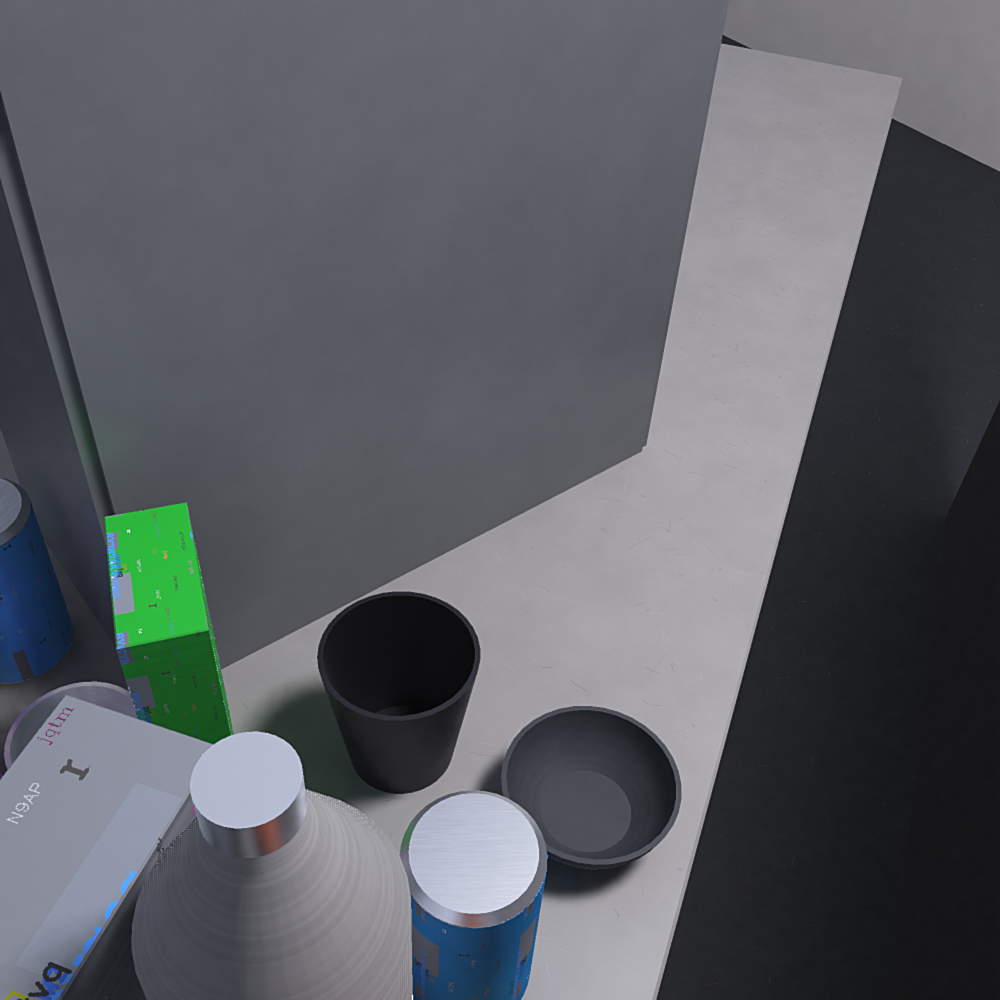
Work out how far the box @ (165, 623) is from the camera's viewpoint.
0.509 m
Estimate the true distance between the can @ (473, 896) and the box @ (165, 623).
0.184 m
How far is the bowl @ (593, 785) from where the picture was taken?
0.657 m
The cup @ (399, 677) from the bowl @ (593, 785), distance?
0.132 m
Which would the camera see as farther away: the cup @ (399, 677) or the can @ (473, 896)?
The cup
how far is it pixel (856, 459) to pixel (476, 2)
1.563 m
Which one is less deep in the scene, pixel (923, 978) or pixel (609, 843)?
Pixel (609, 843)
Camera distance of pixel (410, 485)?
0.720 m
